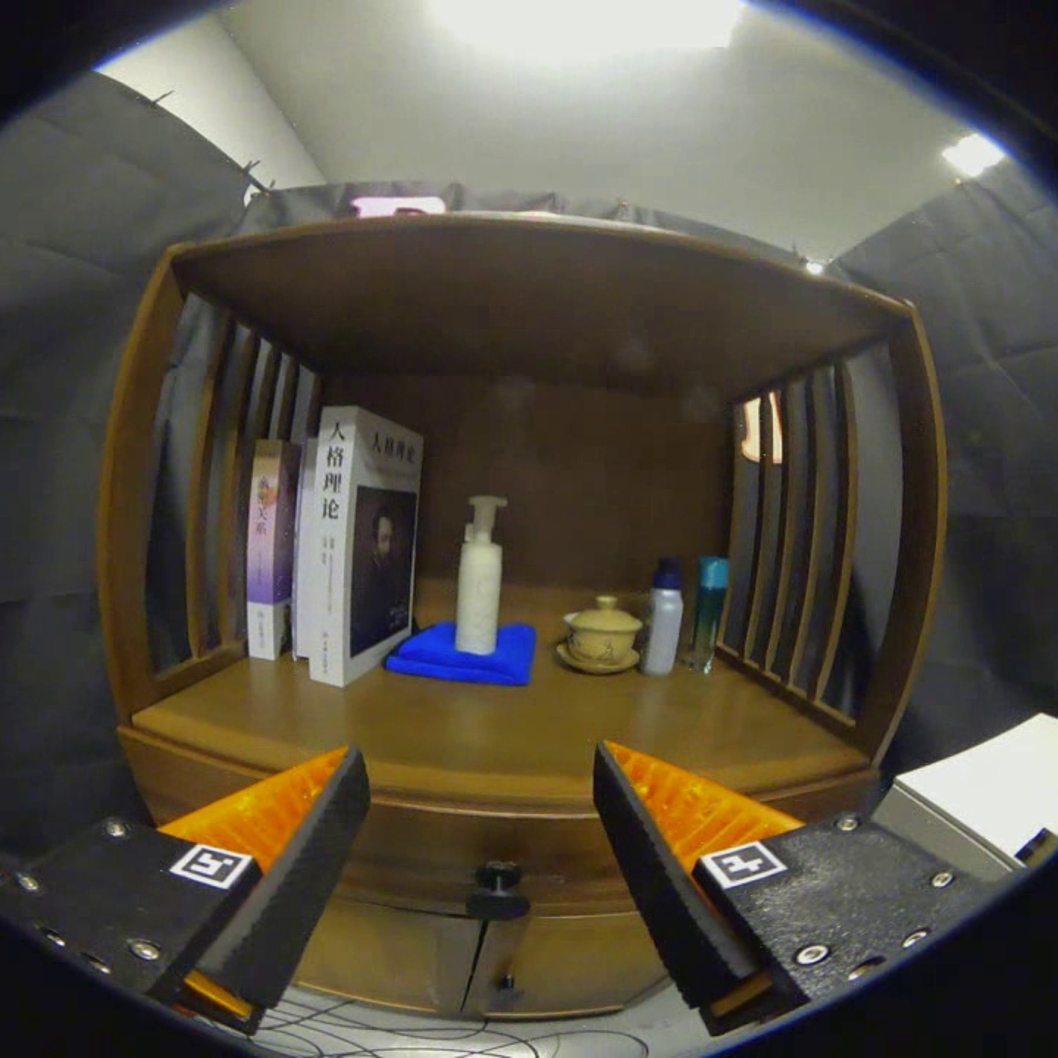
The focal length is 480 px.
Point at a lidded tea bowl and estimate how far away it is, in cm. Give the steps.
Position in the image: (603, 635)
Edges: (565, 633), (637, 637)
Apparent span = √((637 − 565)² + (637 − 633)²) = 72 px
Physical span ≈ 7.4 cm
Depth = focal length × physical span / apparent span = 480 × 7.4 / 72 = 49.3 cm
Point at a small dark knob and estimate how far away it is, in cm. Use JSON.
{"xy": [495, 879], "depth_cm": 23.5}
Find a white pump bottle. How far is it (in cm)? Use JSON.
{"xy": [479, 581], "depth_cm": 48.2}
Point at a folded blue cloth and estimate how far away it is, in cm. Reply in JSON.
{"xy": [459, 666], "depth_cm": 44.2}
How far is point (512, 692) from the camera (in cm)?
41.4
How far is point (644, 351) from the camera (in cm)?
42.0
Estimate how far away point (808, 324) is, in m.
0.275
